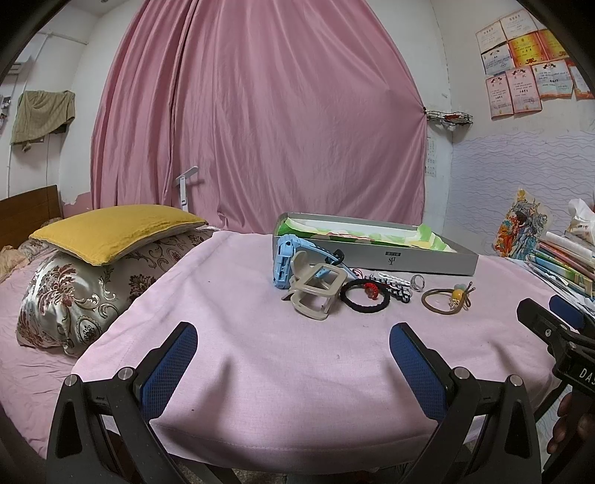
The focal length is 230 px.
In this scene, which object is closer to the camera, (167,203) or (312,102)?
(312,102)

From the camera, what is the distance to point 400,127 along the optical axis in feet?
3.686

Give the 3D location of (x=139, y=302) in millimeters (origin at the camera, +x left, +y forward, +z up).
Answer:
(155, 188, -44)

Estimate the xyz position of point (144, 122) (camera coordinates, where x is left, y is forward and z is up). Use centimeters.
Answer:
(104.2, 112.9, 95.4)

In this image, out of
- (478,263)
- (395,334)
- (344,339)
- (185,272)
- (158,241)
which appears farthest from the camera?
(158,241)

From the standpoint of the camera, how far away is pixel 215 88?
1077 millimetres

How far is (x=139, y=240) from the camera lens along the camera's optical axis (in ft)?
1.563

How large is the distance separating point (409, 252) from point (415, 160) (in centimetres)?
123.8

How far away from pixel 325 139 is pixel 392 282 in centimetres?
119.2

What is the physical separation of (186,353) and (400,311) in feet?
0.654

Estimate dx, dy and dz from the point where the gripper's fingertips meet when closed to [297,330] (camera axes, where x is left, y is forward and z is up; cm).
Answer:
(-0.3, 5.0, -2.3)

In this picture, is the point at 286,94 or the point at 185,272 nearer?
the point at 185,272

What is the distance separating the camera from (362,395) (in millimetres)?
118

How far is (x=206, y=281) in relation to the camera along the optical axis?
248 mm

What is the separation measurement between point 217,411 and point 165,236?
68.0 cm

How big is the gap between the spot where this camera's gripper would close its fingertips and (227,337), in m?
0.066

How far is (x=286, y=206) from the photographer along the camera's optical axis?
1.366m

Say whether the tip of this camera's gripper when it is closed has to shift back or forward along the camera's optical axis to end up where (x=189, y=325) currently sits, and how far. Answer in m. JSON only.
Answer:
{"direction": "back", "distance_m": 0.027}

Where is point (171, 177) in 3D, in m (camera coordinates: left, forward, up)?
(0.780, 1.242, 0.520)

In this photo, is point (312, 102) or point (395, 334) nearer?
point (395, 334)

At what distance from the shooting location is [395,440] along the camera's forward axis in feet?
0.279

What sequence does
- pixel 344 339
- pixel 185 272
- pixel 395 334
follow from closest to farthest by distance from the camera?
pixel 395 334, pixel 344 339, pixel 185 272

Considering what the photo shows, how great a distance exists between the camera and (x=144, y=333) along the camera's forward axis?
14.9 centimetres

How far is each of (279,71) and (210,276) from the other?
142.6 cm

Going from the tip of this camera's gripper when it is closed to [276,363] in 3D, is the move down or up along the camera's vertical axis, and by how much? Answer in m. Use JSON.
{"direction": "down", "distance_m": 0.036}

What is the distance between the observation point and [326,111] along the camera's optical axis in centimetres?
113.7

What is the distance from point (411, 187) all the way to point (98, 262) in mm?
1521
